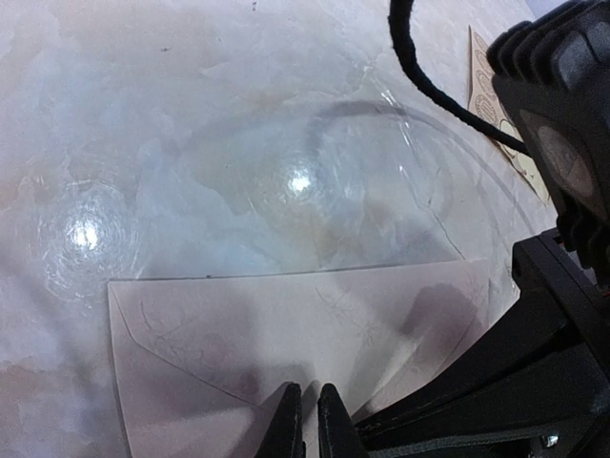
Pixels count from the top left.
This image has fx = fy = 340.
### depth of point (547, 305)
[A] 7.7 cm
[B] 1.3 cm
[C] 2.4 cm
[D] 4.3 cm
[A] 7.7 cm

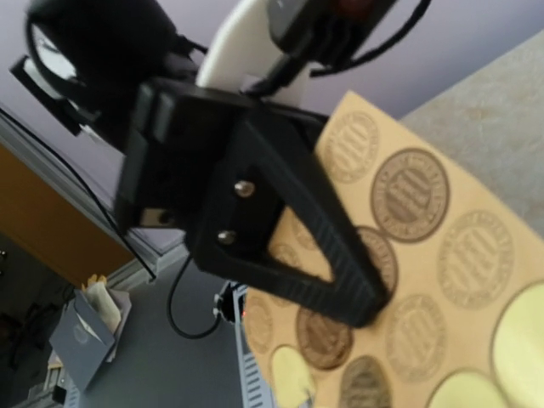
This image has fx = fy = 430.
### depth of point (141, 33)
[A] 19.7 cm
[B] 9.1 cm
[A] 19.7 cm

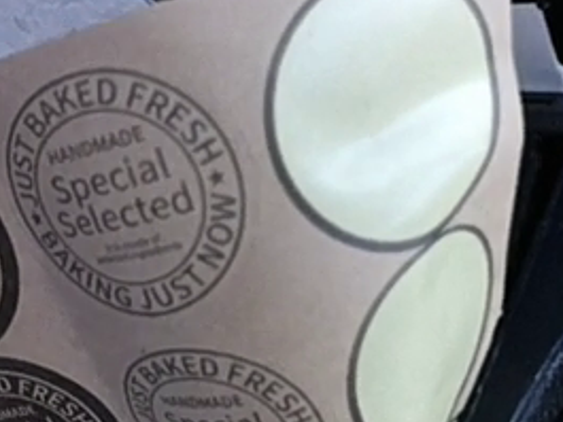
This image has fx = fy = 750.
### depth of point (485, 283)
[A] 8.2 cm
[B] 2.1 cm
[C] 16.0 cm
[D] 4.2 cm
[A] 8.2 cm

